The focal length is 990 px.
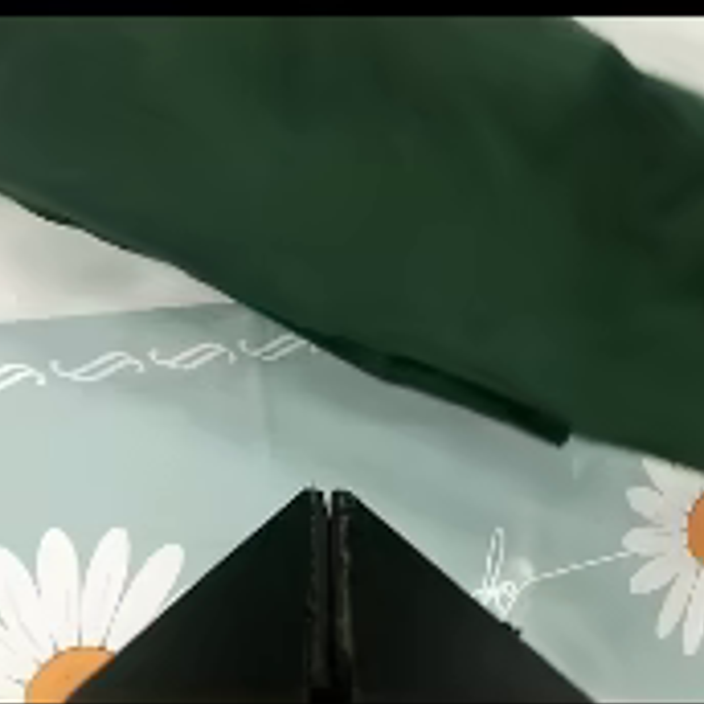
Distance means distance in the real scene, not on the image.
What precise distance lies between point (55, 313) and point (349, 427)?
11.9cm

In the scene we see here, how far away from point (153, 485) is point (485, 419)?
14.4 cm

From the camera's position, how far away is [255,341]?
365 millimetres

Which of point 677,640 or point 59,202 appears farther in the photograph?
point 677,640

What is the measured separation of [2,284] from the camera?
0.322 meters

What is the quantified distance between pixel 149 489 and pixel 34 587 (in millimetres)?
50

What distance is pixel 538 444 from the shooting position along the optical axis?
425 mm

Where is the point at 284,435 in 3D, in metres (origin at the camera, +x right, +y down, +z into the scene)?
(-0.025, 0.032, 0.368)

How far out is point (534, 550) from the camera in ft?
1.382

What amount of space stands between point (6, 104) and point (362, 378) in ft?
0.532

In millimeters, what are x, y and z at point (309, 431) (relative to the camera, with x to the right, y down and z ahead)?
(-16, 30, 374)

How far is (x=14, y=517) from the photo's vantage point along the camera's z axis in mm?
321

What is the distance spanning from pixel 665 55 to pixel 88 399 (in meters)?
0.313

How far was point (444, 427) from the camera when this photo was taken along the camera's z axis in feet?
1.320

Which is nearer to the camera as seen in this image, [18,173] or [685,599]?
[18,173]

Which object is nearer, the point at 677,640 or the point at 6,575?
the point at 6,575

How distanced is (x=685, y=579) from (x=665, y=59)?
0.806 feet

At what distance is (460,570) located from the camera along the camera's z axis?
402 millimetres

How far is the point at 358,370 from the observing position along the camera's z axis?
1.266 feet

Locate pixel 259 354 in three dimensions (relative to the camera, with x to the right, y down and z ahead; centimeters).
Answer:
(-3.4, 0.1, 36.5)

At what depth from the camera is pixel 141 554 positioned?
1.117 ft
